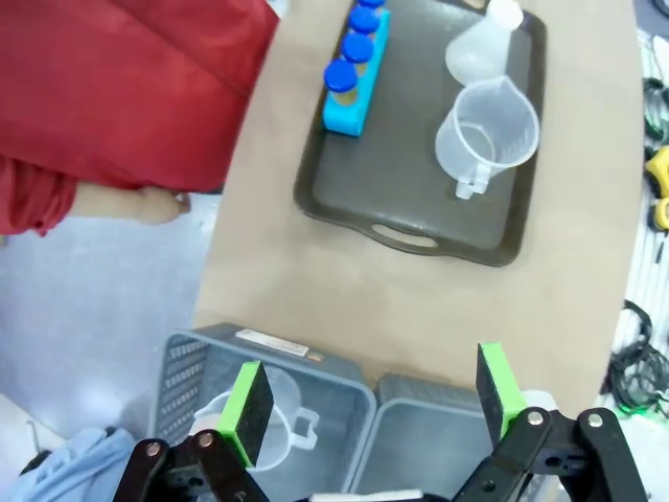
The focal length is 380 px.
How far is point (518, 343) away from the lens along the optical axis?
1.516 ft

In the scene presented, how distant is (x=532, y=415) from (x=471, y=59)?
450 millimetres

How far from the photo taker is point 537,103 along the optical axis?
1.435 ft

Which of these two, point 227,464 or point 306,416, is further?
point 306,416

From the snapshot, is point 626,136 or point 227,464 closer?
point 227,464

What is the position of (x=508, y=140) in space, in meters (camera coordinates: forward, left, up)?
(0.415, -0.209, 0.142)

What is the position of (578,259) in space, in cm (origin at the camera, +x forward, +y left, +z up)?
(45.8, -33.9, -0.4)

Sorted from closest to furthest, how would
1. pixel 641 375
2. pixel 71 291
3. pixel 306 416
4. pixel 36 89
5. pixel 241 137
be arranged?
1. pixel 36 89
2. pixel 306 416
3. pixel 241 137
4. pixel 641 375
5. pixel 71 291

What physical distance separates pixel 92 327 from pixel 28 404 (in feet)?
2.620

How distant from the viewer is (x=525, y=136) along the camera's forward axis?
365mm

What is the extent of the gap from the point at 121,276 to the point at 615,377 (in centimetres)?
172.8

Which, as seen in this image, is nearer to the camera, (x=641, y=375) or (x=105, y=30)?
(x=105, y=30)

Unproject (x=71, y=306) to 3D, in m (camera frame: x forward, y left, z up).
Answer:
(1.482, 1.258, -0.235)

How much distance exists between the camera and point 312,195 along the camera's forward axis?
18.43 inches

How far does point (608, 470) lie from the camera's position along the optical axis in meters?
0.063

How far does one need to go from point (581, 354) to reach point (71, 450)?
160.8cm

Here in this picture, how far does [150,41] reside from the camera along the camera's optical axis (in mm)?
343

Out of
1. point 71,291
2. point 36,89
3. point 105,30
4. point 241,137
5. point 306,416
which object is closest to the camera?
point 36,89

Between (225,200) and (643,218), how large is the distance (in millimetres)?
773

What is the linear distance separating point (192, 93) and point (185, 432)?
0.450m

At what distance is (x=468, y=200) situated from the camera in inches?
18.19

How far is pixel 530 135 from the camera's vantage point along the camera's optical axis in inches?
13.97

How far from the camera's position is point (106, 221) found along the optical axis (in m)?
1.479
